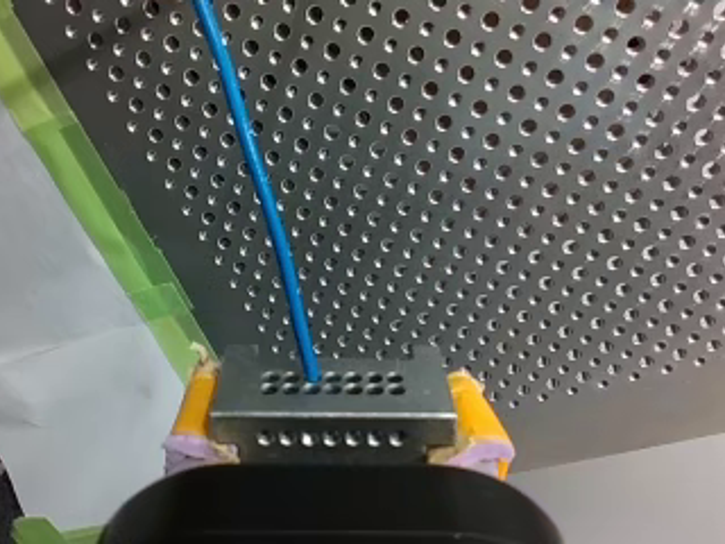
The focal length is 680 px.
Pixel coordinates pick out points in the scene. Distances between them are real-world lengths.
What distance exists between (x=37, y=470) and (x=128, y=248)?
0.302m

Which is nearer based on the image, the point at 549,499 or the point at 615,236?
the point at 615,236

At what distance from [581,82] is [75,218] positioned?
32.3cm

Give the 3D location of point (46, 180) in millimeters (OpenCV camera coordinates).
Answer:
(-206, -60, 437)

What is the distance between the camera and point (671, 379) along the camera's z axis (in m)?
0.460

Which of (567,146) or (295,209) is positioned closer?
(567,146)

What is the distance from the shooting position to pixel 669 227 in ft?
1.317

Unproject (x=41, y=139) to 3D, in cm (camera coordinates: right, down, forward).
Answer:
(-20.0, -8.3, 41.9)

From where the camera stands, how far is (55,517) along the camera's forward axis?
65.3cm

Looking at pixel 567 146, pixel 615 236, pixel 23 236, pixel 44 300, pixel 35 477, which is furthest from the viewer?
pixel 35 477

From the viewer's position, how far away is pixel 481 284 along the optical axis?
437 millimetres

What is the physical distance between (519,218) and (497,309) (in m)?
0.067

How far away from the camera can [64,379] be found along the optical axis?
0.547 meters

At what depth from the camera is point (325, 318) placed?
1.531 ft

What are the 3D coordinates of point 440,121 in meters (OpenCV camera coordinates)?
(0.044, -0.084, 0.388)

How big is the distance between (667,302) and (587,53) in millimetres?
167

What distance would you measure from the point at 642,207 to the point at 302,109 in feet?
0.654

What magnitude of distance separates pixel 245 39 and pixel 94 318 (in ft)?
0.809

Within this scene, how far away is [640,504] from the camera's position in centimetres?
52.6

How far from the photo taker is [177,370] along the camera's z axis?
0.512 metres

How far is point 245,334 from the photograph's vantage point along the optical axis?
484 millimetres

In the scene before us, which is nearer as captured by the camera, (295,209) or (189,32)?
(189,32)

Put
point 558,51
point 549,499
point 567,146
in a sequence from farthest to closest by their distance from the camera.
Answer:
1. point 549,499
2. point 567,146
3. point 558,51
